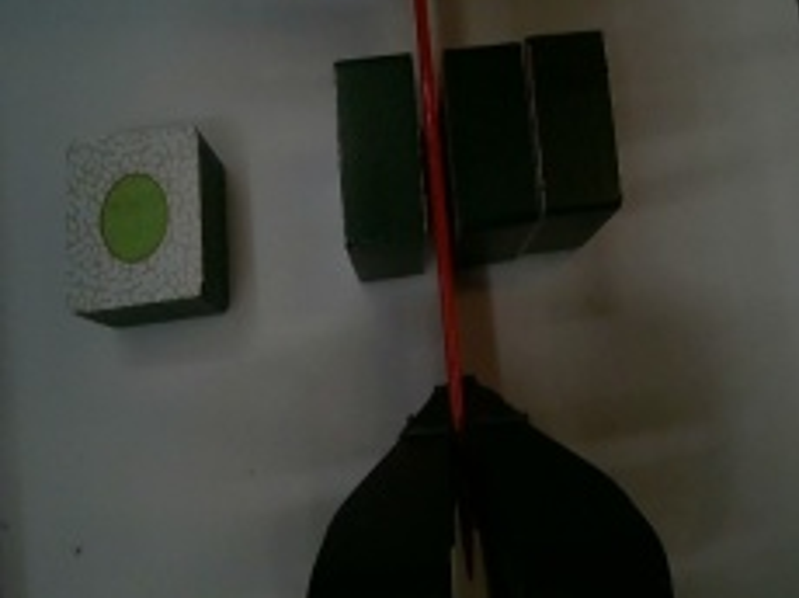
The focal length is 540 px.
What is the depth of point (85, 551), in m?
0.149
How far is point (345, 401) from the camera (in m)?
0.154
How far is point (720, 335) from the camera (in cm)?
15.8
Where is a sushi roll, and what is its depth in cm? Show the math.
Location: (481, 151)
Edge pixels: (451, 157), (534, 150)
Apparent size = √((534 - 451)² + (157 - 150)²) = 83 px
Physical size ≈ 1.9 cm
Depth = focal length × physical size / apparent size = 540 × 1.9 / 83 = 12.4 cm
